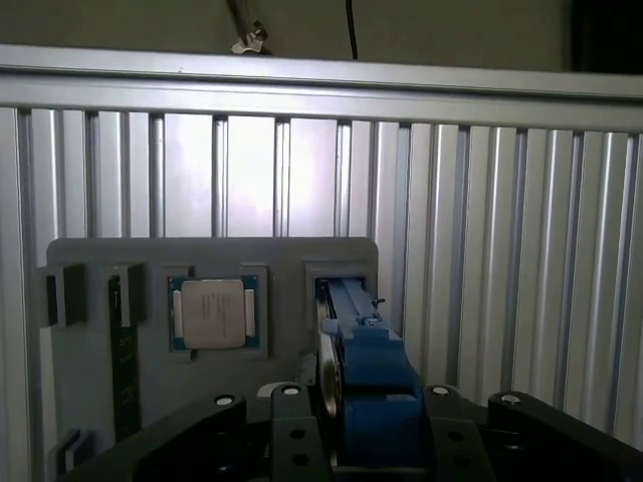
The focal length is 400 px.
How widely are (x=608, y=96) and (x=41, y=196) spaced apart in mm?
377

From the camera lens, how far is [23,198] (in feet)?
0.804

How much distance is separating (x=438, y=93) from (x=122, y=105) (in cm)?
20.1

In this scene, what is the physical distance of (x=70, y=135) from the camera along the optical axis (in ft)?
0.800

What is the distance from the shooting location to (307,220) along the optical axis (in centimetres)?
25.9

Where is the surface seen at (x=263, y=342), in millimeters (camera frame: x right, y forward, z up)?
(-37, 250, -61)

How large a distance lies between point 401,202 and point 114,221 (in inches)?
7.29

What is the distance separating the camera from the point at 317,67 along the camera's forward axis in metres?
0.248

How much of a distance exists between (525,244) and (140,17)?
94.4 cm

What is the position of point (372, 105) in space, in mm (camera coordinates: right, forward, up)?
(32, 254, 90)

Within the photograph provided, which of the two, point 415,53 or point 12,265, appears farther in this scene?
point 415,53

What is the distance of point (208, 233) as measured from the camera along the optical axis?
0.253m

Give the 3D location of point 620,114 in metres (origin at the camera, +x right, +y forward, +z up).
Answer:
(0.204, 0.269, 0.090)

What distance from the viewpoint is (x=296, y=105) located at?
25.0cm

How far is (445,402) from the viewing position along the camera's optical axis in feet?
0.355

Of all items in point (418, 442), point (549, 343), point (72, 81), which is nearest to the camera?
point (418, 442)

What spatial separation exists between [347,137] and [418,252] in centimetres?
9.0

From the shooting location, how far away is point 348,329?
126mm

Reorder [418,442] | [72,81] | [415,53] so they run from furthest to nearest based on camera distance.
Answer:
[415,53]
[72,81]
[418,442]

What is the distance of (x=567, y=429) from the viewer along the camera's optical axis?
0.300 feet

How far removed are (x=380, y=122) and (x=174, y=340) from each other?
19.0 cm

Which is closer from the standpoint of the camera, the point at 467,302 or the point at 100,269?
the point at 100,269

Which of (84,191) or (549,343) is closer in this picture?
(84,191)
